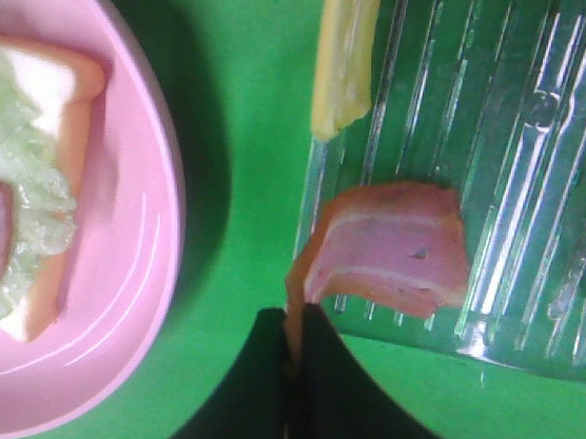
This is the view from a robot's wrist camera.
the spot at pixel (469,51) observed depth (inches)	6.6
the spot at pixel (108,256) vs the spot at pixel (518,17) farther	spot at pixel (108,256)
depth of the spot at pixel (34,59) (inches)	6.4
depth of the spot at pixel (53,305) (inches)	8.1
sensor-to-spot at pixel (487,122) distance (inches)	6.9
the spot at pixel (424,224) z distance from camera (inches)	7.0
Distance (the spot at pixel (108,256), the spot at pixel (487,122)) (inches)	5.7
true distance the spot at pixel (518,17) to the spot at pixel (469,51) (inches)	0.6
